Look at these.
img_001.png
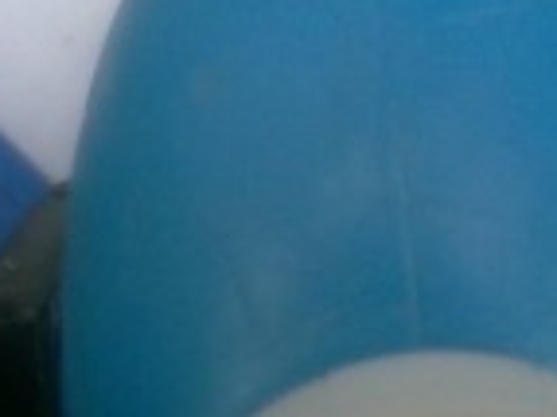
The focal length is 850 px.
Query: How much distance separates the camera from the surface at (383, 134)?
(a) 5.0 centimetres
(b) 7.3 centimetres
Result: b
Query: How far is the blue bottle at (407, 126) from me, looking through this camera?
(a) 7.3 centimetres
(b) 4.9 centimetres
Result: a
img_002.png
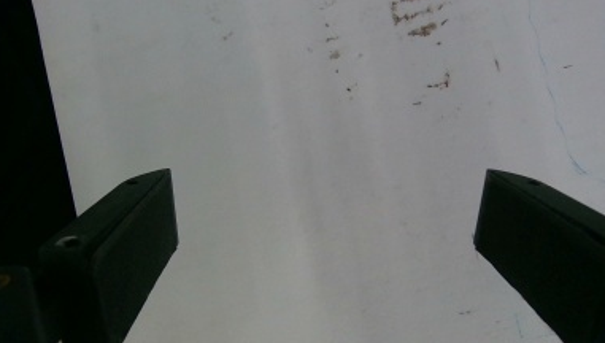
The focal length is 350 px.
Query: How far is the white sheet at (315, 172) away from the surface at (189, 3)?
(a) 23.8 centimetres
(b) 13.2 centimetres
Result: b
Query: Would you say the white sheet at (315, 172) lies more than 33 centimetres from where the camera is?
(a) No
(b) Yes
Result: a
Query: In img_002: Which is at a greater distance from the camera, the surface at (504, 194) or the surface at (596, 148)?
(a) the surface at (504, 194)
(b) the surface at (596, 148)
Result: b
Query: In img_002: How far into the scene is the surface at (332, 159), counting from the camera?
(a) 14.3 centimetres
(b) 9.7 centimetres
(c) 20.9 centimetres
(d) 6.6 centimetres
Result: c
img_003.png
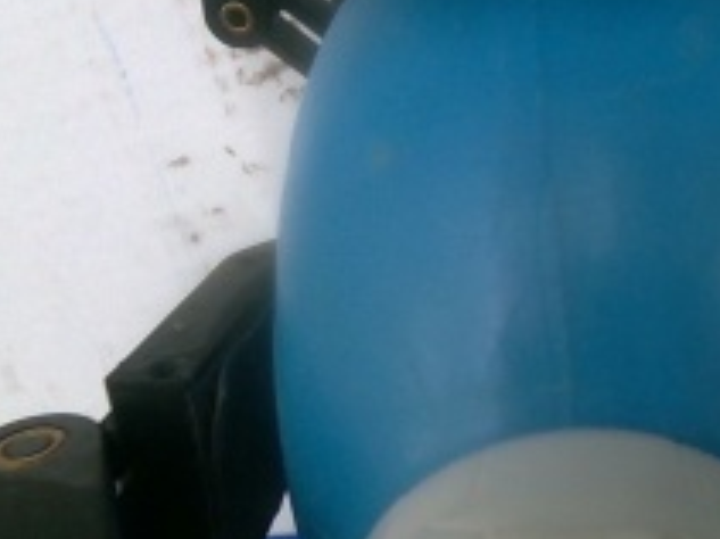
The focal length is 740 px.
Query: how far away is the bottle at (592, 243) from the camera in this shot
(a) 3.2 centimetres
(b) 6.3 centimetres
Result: b
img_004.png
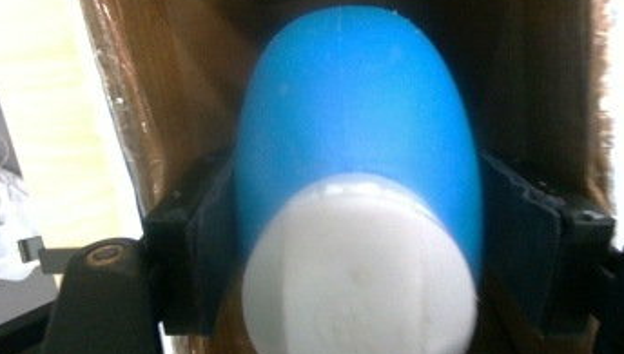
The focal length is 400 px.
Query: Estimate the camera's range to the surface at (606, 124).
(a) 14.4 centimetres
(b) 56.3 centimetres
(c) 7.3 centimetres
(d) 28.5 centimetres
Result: c
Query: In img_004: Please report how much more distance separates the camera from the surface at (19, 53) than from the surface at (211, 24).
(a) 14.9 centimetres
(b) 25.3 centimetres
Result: a
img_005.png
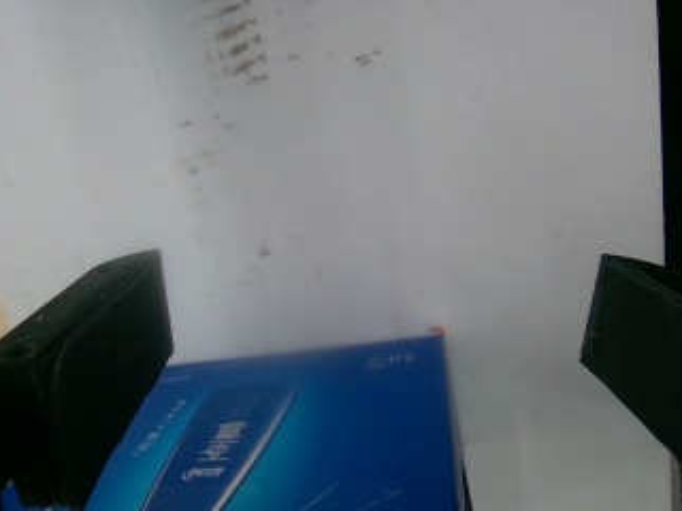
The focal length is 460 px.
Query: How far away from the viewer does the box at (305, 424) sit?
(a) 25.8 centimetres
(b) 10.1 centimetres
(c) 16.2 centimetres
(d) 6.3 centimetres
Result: a
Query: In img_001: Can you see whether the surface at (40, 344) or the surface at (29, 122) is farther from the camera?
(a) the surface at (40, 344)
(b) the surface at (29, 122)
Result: b
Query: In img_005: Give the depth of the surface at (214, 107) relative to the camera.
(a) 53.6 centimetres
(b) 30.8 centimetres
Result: b
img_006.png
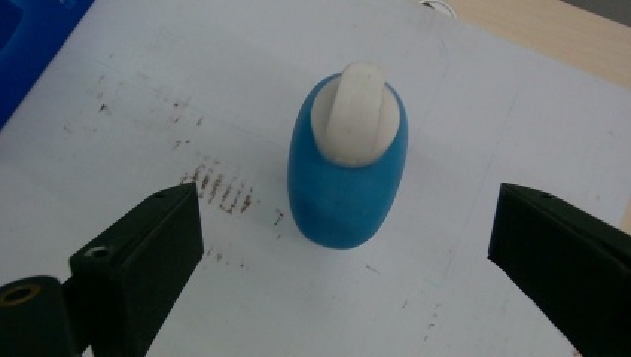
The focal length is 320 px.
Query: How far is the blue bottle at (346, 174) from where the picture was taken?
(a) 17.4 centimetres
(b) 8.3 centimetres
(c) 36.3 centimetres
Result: a
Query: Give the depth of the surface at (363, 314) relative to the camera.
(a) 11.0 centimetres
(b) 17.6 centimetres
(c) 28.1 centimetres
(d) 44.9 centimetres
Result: c
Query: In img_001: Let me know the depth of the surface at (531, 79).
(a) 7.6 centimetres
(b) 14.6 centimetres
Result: a
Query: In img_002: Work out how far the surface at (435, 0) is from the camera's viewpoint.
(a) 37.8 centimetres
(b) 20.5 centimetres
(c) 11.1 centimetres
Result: b
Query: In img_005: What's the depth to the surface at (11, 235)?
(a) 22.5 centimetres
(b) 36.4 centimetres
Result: b
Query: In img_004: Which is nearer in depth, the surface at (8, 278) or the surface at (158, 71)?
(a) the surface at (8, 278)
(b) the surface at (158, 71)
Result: b
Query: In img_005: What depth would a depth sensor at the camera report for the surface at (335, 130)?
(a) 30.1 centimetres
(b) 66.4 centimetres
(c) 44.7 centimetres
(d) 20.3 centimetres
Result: a
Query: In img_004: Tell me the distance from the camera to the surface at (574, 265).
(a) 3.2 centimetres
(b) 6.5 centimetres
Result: b
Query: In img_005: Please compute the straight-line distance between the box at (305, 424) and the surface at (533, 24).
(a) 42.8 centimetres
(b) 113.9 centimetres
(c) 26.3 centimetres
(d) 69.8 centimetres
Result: c
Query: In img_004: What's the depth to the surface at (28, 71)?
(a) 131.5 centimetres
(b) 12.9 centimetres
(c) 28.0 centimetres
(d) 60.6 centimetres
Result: c
